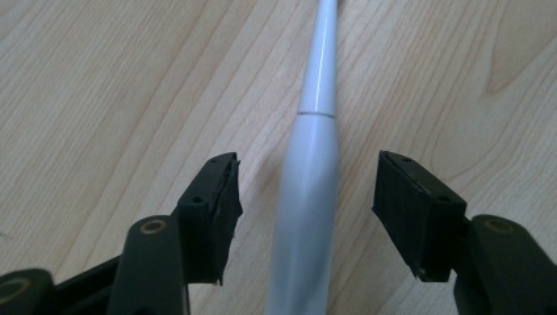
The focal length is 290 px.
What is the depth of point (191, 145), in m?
0.138
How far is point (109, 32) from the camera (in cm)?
14.4
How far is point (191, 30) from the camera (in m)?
0.139
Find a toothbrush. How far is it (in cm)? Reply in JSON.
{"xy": [304, 226], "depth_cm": 10.9}
